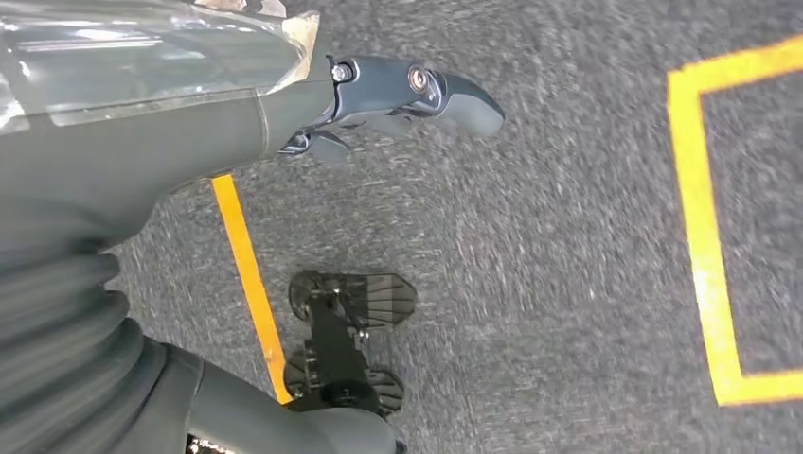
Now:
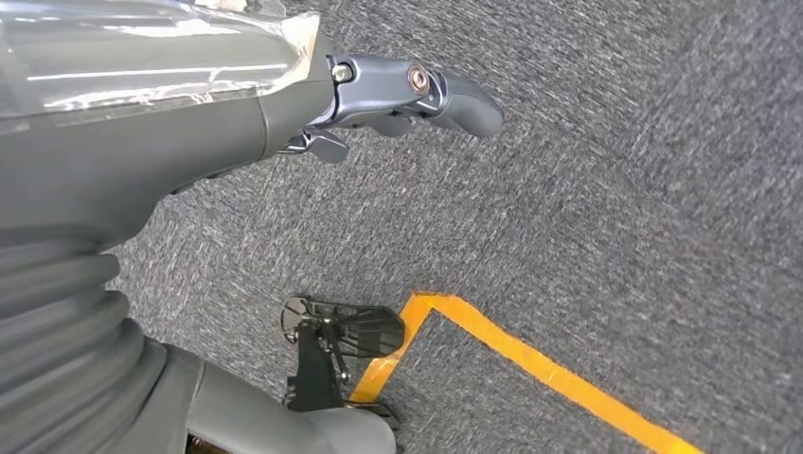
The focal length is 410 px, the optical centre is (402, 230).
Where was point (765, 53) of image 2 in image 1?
out of view
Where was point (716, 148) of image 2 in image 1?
out of view
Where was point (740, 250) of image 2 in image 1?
out of view
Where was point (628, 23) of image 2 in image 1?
out of view
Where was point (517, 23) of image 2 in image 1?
out of view
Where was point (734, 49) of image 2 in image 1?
out of view
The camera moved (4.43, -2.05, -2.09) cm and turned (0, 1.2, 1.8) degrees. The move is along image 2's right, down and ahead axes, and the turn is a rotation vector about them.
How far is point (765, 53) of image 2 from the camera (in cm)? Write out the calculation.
In image 1: out of view, so can't triangulate
Depth by eye ≈ 34.6 cm
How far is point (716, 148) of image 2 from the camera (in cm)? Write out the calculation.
In image 1: out of view, so can't triangulate
Depth by eye ≈ 36.4 cm
